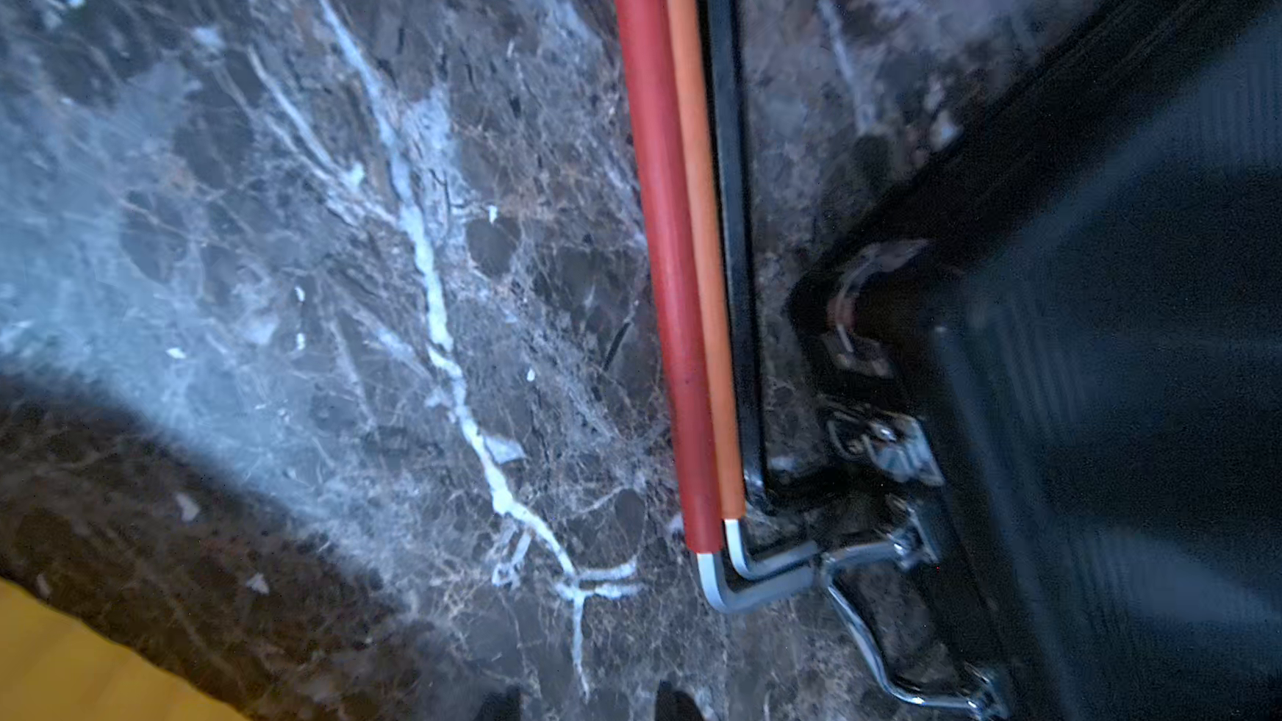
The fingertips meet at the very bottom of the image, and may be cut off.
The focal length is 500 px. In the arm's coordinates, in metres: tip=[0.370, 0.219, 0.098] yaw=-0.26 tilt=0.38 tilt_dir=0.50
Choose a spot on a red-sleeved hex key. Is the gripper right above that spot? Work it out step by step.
Red-sleeved hex key: pixel (668, 281)
Spot straight below the gripper: (518, 528)
Gap right in the picture ≈ 0.046 m
Gap up in the picture ≈ 0.079 m
Picture right, in the arm's axes = (cos(yaw), sin(yaw)) = (cos(-0.26), sin(-0.26)) = (0.966, -0.257)
Picture up, in the arm's axes = (-sin(yaw), cos(yaw)) = (0.257, 0.966)
Move = gap right · picture right + gap up · picture up = 0.046 · (0.966, -0.257) + 0.079 · (0.257, 0.966) = (0.065, 0.064) m
New position = tip + move = (0.370, 0.219) + (0.065, 0.064) = (0.435, 0.283) m
Length of the move = √(0.065² + 0.064²) = 0.091 m
Lined up (within 0.02 m)? 0.091 ≥ 0.02, so no
